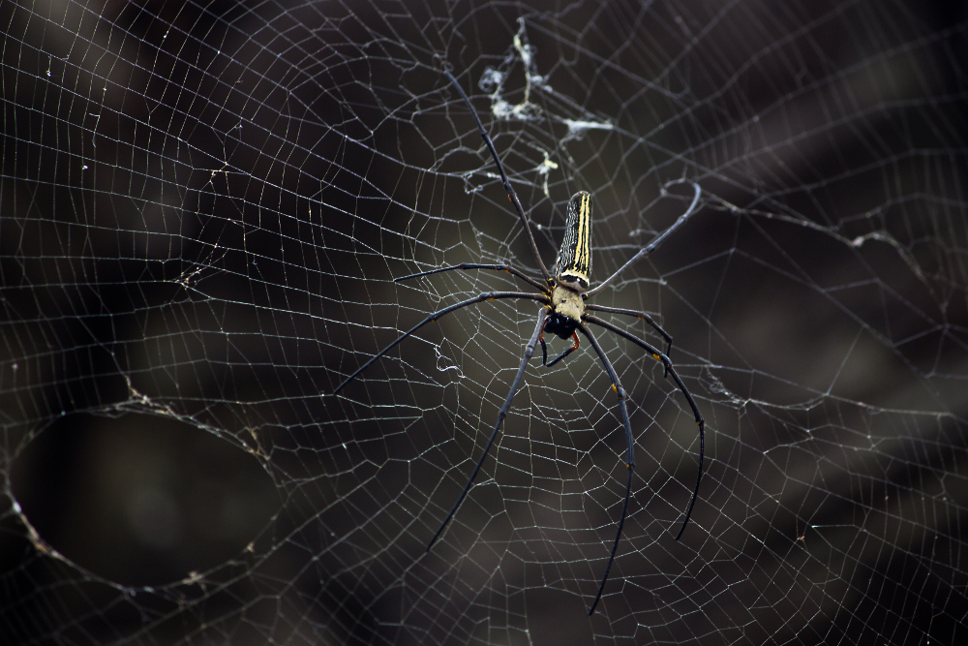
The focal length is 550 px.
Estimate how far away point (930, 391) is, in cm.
20.5
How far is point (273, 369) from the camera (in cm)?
19.7
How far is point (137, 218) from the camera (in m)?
0.169
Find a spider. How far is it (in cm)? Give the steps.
Location: (565, 325)
Endpoints: (445, 70), (592, 612)
Size in pixels = √((592 − 445)² + (612 − 70)²) = 562 px
Physical size ≈ 15.5 cm
Depth = focal length × physical size / size in pixels = 550 × 15.5 / 562 = 15.2 cm
